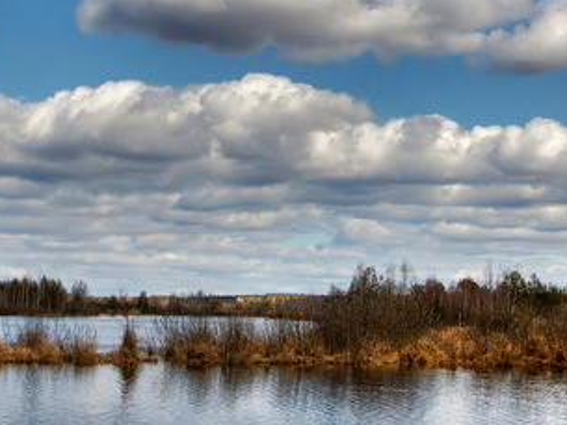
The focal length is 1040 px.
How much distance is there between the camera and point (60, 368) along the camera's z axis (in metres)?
46.3

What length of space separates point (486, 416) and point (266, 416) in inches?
252

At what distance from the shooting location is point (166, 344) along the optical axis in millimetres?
50068

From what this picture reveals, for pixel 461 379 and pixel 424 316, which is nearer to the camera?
pixel 461 379

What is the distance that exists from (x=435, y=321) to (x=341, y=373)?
11.6 meters

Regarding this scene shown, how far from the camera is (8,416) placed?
29315mm

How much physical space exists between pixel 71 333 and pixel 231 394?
17.9m

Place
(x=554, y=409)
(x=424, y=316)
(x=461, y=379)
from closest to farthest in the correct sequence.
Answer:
(x=554, y=409) < (x=461, y=379) < (x=424, y=316)

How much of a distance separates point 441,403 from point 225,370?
48.0 ft

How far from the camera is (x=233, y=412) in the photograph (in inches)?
1234

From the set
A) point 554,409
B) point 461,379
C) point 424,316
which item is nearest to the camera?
point 554,409

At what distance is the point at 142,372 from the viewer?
4487 cm

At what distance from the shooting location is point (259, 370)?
4661cm

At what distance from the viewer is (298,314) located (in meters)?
51.9

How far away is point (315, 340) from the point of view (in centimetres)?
4972

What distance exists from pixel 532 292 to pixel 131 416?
4061 centimetres

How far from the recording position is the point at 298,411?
31.9m

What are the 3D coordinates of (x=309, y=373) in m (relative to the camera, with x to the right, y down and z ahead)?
(1.09, 6.79, 44.73)

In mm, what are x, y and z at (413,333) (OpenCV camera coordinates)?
(6201, 5720, 50381)

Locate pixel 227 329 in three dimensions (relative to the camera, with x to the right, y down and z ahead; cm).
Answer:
(-261, 544, 4933)

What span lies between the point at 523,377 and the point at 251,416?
16937 mm
